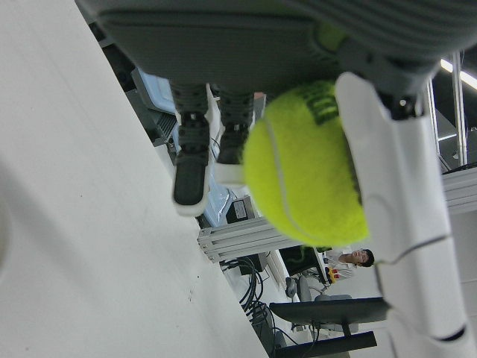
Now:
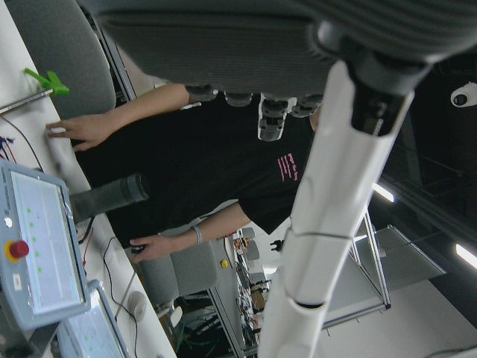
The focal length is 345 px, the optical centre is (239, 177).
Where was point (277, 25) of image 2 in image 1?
on the gripper
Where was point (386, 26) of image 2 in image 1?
on the gripper
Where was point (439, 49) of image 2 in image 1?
on the gripper
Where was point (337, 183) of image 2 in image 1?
moved
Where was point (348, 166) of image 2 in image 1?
moved
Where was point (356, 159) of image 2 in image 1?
moved
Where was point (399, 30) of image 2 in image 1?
on the gripper
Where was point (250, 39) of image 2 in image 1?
on the gripper
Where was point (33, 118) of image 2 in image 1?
out of view
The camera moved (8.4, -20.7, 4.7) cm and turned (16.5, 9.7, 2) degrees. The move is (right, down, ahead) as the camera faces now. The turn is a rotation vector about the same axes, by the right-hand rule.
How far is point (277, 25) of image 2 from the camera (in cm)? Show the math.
Same point in image 1: it moves with the camera, so can't triangulate
Depth ≈ 7.6 cm
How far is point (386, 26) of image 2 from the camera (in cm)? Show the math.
Same point in image 1: it moves with the camera, so can't triangulate
Depth ≈ 6.2 cm
